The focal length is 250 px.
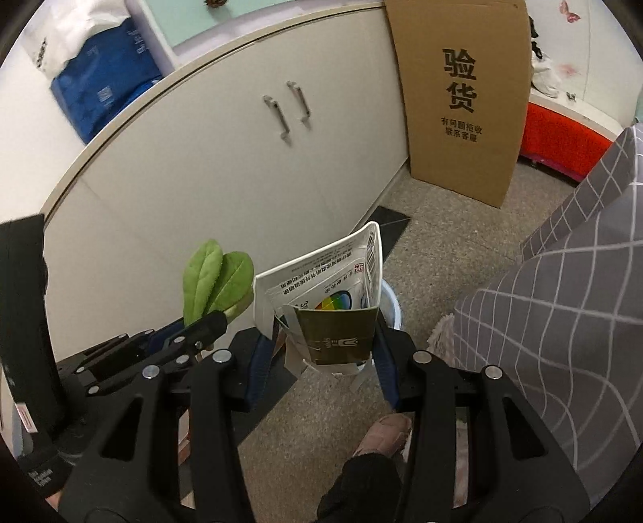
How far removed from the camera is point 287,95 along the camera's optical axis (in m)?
0.446

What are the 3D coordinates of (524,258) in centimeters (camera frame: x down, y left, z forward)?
(1.7, -33.7, 31.3)

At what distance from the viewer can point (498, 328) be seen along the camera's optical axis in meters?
0.191

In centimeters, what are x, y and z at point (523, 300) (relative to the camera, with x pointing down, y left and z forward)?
(4.4, -16.8, 15.4)

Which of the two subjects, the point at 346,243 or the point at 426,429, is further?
the point at 346,243

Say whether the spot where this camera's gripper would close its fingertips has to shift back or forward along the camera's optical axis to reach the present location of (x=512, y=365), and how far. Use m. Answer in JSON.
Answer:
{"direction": "forward", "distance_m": 0.023}

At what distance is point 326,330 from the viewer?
0.092 m

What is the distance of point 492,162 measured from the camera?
70.1 cm

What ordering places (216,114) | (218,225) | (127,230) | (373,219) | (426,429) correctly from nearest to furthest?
1. (426,429)
2. (127,230)
3. (216,114)
4. (218,225)
5. (373,219)

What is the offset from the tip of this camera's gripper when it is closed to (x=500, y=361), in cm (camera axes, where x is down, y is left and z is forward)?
(7.4, -17.2, 4.7)

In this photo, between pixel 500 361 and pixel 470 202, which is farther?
pixel 470 202

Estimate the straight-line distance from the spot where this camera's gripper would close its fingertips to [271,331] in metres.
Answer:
0.040

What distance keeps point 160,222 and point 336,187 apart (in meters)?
0.487

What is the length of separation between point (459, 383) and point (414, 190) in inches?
40.92

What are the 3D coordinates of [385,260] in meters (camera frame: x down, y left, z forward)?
(0.045, -0.220, 0.858)

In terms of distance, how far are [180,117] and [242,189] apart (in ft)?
0.646

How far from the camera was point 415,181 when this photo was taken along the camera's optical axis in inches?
40.33

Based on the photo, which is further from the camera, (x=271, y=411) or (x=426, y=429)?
(x=271, y=411)

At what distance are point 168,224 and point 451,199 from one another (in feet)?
3.223

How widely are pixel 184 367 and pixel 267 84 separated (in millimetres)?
492

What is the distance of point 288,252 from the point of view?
0.659 m

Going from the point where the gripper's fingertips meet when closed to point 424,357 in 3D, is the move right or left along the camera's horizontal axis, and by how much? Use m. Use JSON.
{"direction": "right", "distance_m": 0.033}

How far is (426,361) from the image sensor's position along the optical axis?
0.230 ft

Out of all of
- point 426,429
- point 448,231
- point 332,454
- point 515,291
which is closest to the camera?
point 426,429

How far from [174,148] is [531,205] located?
1224 millimetres

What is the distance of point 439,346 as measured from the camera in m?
0.414

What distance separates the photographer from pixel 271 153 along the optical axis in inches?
19.19
